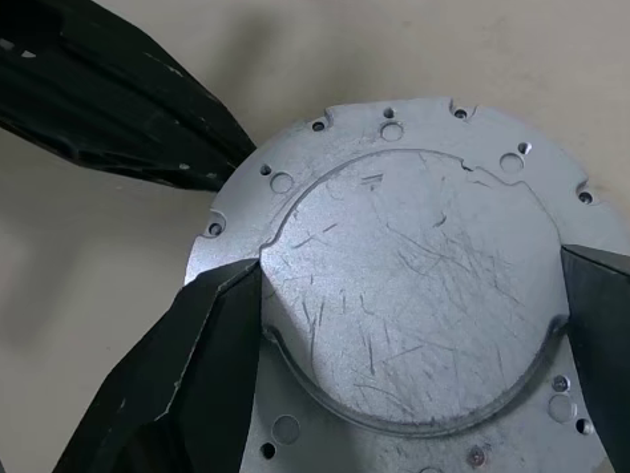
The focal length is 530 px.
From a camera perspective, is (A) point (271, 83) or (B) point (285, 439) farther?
(A) point (271, 83)

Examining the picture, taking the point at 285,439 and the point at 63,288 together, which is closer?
the point at 285,439

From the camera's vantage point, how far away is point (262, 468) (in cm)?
9.3

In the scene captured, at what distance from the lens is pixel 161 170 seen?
0.12m

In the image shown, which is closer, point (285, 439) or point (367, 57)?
point (285, 439)

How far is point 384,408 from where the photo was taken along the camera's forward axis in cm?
9.1

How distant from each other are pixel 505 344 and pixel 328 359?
0.105ft

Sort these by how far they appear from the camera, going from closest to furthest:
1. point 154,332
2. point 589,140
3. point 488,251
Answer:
point 154,332
point 488,251
point 589,140

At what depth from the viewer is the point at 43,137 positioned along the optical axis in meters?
0.11

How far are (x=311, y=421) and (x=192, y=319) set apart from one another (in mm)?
32

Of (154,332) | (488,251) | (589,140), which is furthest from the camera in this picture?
(589,140)

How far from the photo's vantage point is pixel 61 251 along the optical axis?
14.9 centimetres

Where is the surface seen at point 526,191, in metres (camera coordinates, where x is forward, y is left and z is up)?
(0.101, -0.042, 0.009)

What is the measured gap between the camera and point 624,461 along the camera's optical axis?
0.249 feet

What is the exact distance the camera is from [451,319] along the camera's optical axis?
95mm

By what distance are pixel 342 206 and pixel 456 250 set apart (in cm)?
2.4

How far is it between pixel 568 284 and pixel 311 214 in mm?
50

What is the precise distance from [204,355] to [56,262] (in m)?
0.10

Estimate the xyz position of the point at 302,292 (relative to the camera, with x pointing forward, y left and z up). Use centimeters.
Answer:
(10.0, 0.2, -1.1)

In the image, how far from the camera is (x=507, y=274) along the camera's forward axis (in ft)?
0.32

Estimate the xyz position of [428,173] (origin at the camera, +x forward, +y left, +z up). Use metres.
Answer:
(0.104, -0.023, 0.013)

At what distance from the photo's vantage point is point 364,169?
106 millimetres

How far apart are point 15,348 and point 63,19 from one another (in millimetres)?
90
